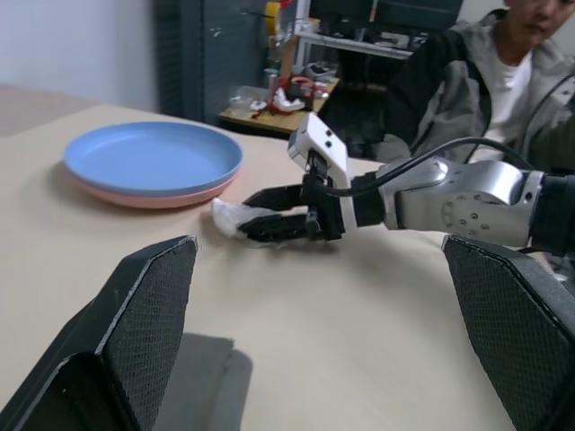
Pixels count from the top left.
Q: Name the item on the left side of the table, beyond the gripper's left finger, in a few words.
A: A blue plate stacked on a pink one
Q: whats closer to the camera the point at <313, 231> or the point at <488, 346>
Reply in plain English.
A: The point at <488, 346> is closest.
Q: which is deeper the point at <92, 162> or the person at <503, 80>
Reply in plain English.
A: Farther: the person at <503, 80>
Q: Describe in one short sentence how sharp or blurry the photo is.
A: The photo is somewhat soft, with the background blurrier than the middle of the scene.
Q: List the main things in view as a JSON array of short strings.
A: ["blue plate", "pink plate", "robot arm with black gripper", "clear plastic-like item", "table", "person in a jacket", "black cable", "dark gripper fingers", "dark gray flat object", "cluttered desk in the background"]
